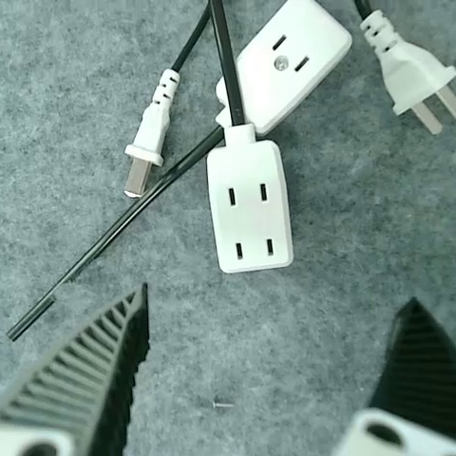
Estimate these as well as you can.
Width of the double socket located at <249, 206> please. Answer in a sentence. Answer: The true width of the double socket located at <249, 206> is 29 millimetres.
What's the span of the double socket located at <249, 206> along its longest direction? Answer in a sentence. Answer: Along its longest axis, the double socket located at <249, 206> measures 56 millimetres.
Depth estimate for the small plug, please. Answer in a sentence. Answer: Judging by eye, the small plug is 174 millimetres from the camera.
